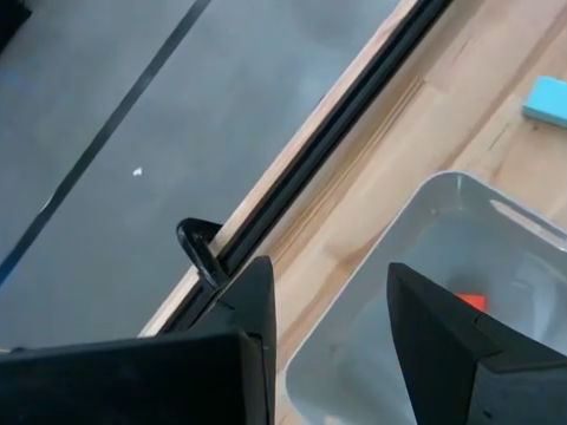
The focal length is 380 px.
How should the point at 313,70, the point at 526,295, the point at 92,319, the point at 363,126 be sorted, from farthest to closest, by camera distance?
the point at 92,319 → the point at 313,70 → the point at 363,126 → the point at 526,295

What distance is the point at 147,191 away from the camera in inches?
65.39

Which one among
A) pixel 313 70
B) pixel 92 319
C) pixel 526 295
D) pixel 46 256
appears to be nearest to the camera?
pixel 526 295

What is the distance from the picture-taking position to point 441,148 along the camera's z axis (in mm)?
322

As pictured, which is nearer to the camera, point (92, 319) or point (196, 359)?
point (196, 359)

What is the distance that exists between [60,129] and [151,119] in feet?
1.864

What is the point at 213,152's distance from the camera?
5.056ft

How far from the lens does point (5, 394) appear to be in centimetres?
4.1

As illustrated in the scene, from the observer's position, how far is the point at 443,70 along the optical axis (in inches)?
13.11

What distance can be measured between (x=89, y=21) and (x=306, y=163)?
212.0 cm

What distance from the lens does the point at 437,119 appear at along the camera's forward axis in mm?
328

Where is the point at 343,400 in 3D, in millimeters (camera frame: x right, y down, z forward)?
(49, 155, 308)

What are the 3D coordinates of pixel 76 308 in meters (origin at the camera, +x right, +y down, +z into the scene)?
(-0.884, 0.415, 1.729)

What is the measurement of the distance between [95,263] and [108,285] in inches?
4.88

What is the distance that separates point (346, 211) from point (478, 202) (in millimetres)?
117

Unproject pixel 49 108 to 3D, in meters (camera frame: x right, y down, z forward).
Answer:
(-1.164, -0.522, 2.032)

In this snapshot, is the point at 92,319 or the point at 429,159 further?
the point at 92,319

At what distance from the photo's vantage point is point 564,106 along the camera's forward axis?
10.80 inches

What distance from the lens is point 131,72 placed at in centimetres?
181.8

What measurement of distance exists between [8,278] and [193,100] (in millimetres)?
1257

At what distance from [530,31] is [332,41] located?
118.5 cm

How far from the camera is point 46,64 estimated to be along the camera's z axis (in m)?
2.097

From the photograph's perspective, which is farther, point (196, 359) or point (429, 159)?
point (429, 159)
